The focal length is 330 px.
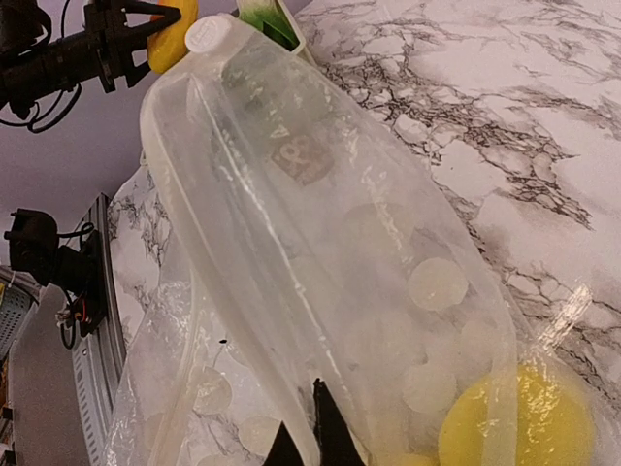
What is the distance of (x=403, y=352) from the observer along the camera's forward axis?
18.2 cm

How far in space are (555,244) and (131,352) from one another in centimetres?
40.1

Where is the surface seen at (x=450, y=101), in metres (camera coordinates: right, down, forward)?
(0.128, -0.111, 0.256)

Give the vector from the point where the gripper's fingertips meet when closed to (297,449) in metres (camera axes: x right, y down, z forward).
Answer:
(-0.002, -0.004, -0.031)

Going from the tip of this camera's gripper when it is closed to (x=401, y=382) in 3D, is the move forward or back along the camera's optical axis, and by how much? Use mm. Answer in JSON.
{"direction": "forward", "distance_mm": 78}

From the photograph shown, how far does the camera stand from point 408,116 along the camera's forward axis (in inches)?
10.74

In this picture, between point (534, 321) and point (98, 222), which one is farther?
point (98, 222)

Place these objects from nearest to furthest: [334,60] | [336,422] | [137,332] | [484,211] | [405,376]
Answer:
[336,422]
[405,376]
[484,211]
[137,332]
[334,60]

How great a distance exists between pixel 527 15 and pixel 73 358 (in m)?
0.733

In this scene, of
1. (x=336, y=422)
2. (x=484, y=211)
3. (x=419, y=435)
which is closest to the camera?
(x=336, y=422)

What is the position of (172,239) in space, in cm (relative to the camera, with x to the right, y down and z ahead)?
(-15.1, 1.1, 36.8)

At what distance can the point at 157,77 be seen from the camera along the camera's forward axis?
53.1 centimetres

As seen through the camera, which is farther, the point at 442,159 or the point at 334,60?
the point at 334,60

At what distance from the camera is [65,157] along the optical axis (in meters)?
0.530

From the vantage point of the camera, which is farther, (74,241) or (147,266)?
(74,241)

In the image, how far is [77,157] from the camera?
54.2cm

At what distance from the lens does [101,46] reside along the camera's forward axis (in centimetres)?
25.6

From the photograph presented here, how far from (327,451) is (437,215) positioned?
189 millimetres

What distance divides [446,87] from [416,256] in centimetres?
16.5

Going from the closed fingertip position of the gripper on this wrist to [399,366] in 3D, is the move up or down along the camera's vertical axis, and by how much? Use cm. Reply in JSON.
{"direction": "down", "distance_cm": 2.7}

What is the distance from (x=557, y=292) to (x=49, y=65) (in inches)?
18.41

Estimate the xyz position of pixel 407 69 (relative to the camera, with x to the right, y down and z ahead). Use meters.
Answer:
(0.106, -0.163, 0.302)

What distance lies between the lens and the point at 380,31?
1.173ft

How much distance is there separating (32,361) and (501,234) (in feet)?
2.564

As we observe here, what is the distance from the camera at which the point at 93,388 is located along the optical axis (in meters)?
0.335

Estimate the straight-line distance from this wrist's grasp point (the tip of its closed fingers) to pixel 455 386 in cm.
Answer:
11.2

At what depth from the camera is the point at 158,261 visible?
0.370 metres
